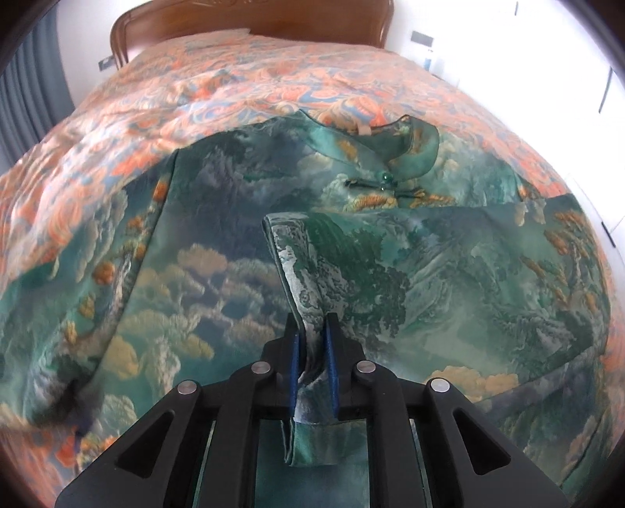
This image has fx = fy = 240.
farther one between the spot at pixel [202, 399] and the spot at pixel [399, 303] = spot at pixel [399, 303]
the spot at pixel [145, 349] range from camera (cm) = 10
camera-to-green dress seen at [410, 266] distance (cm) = 13
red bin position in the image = No red bin in view
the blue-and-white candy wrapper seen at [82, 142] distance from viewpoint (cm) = Not visible
